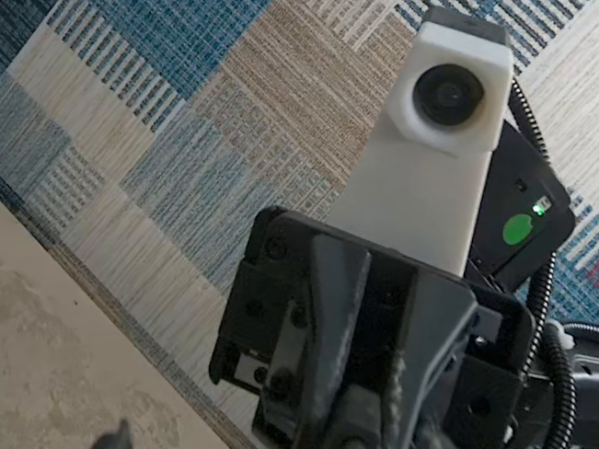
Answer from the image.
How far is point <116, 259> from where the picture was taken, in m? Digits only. 0.851
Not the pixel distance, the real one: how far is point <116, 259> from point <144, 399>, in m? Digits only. 0.191
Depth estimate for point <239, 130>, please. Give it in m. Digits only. 0.786
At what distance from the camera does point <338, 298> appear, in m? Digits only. 0.186
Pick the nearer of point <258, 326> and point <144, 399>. point <258, 326>
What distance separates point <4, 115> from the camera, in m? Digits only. 0.826
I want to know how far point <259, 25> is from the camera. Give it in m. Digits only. 0.751
